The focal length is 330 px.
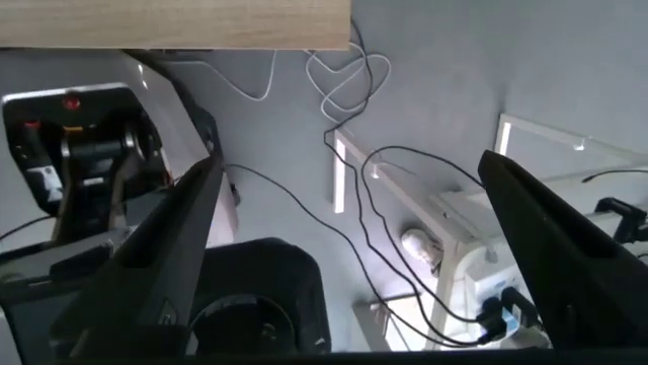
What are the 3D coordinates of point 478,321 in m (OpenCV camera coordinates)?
(0.269, 0.245, 0.569)

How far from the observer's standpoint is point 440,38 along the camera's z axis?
121.9cm

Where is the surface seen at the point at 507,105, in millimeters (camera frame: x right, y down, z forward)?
(800, -322, 1427)

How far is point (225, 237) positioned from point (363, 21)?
0.85 m

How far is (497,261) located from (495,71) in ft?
3.49

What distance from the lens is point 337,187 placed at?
1.31 metres

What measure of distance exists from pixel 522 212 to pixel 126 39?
0.34 metres

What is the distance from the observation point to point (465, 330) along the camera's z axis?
1.971 feet

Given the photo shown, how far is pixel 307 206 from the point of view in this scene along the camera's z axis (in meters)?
1.31

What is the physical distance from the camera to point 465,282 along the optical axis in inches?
21.89

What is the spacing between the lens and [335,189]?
52.01 inches

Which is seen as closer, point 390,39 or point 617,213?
point 617,213

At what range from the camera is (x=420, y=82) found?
126.5cm

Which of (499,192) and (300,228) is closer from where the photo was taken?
(499,192)

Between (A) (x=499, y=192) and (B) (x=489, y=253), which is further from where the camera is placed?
(B) (x=489, y=253)

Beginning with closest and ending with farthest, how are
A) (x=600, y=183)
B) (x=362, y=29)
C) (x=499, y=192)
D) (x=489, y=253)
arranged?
1. (x=499, y=192)
2. (x=489, y=253)
3. (x=600, y=183)
4. (x=362, y=29)

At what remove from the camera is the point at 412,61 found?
1.22m

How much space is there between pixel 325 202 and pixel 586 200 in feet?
2.73

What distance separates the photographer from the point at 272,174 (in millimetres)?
1218

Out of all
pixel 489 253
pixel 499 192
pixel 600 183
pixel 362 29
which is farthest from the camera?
pixel 362 29

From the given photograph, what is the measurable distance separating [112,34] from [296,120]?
2.884ft

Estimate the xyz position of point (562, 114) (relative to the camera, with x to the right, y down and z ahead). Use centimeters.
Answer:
(111.1, -30.7, 152.6)

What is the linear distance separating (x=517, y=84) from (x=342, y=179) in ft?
2.81
